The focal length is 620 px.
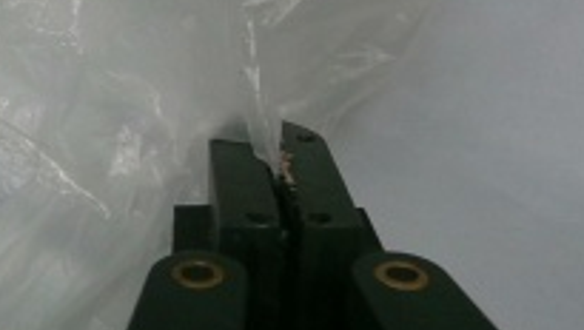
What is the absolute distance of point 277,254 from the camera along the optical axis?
7.8 centimetres

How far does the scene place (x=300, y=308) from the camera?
0.253 feet

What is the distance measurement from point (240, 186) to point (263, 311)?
0.056 feet

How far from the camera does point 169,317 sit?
0.062 m

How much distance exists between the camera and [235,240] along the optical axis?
76mm

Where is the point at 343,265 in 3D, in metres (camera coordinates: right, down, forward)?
(0.006, 0.012, 0.077)

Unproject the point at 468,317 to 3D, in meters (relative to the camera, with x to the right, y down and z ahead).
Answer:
(0.017, 0.015, 0.066)

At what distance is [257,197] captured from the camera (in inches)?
3.27

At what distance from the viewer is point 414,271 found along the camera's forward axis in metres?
0.072

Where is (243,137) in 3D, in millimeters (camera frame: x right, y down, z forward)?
(-8, -4, 101)

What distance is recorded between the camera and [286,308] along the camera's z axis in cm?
7.9

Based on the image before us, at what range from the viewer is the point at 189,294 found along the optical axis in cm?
6.6

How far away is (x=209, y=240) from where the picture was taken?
0.275ft
